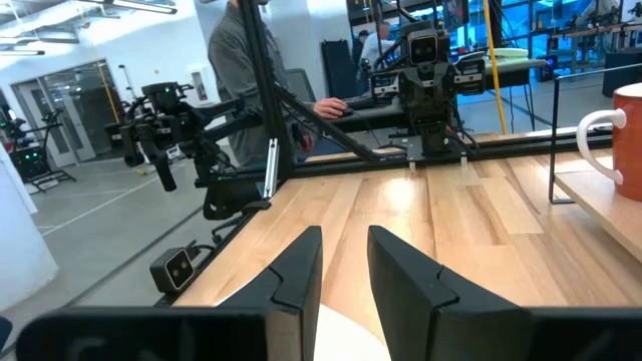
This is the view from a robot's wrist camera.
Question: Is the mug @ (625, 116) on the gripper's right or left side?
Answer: right

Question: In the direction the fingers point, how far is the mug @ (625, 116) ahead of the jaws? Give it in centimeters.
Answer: 25.3cm

